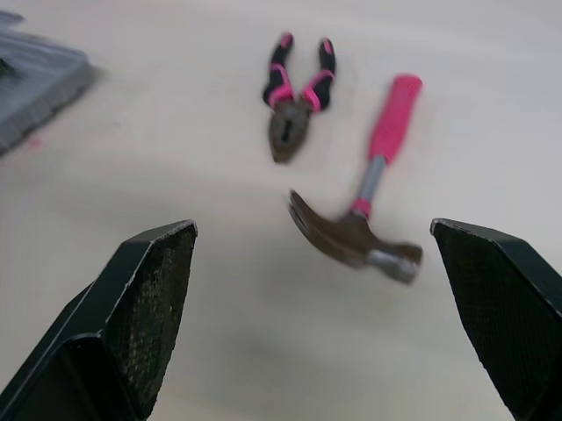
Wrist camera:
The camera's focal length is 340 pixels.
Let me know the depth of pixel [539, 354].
The distance from the camera to pixel [539, 354] is 6.1cm.
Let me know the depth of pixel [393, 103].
The distance from the camera to pixel [393, 103] is 25.5cm.
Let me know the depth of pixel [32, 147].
The distance from the camera to pixel [32, 147] is 21.5cm.
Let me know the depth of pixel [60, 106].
The distance from the camera to pixel [60, 106] is 23.8cm.
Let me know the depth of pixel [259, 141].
The distance from the camera to pixel [259, 141] is 23.3cm.
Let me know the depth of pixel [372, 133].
The distance from the camera to pixel [372, 133] is 23.6cm.
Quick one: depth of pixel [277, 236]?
In this image, the depth of pixel [277, 236] is roughly 18.6cm.
